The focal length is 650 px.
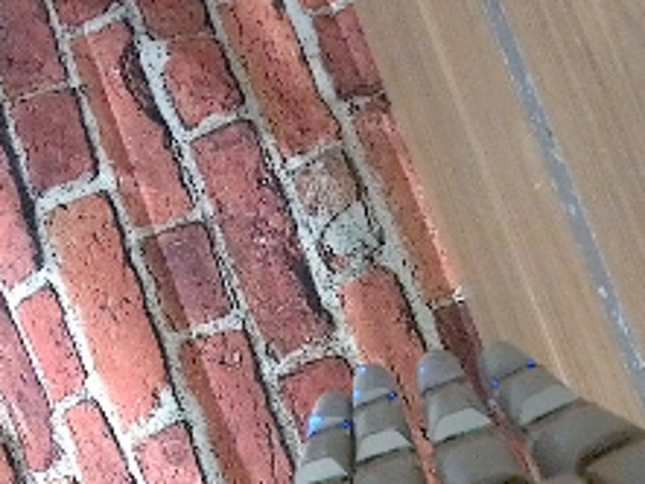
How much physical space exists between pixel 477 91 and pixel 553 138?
0.272ft

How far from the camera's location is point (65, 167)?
1.873 ft

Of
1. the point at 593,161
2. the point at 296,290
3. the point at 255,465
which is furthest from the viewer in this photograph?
the point at 296,290

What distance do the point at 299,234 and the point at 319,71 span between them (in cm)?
15.1

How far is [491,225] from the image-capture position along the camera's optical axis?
1.444 ft

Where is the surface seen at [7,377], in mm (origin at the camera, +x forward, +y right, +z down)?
(575, -294, 116)

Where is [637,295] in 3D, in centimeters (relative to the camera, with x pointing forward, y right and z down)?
(28.1, 13.1, 2.3)

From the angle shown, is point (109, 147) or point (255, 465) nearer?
point (255, 465)

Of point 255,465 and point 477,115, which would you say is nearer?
point 477,115

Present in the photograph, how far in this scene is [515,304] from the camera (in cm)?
44.5

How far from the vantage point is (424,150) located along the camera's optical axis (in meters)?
0.541

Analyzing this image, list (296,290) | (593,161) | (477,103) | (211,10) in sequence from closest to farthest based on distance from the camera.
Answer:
1. (593,161)
2. (477,103)
3. (296,290)
4. (211,10)

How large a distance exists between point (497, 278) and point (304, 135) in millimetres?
216

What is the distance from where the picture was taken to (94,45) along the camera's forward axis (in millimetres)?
622

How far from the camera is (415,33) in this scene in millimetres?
475

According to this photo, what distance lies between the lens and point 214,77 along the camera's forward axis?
2.006 feet

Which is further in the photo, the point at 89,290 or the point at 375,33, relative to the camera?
the point at 375,33

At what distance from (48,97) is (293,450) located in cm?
36.2

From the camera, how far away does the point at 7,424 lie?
1.894 ft

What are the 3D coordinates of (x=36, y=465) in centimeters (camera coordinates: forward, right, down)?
(56.3, -26.6, 18.9)

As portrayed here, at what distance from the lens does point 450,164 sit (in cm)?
48.7

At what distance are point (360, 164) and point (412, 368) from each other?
6.69 inches

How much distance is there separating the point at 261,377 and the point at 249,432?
0.043m
